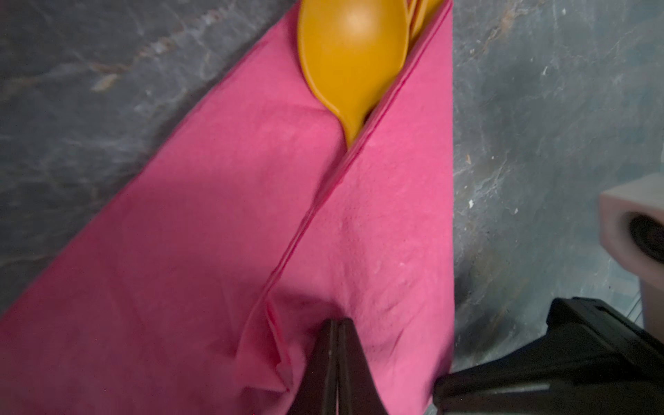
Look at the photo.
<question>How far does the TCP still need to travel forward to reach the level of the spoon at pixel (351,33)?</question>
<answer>~33 millimetres</answer>
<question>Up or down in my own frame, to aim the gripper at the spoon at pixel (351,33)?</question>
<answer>up</answer>
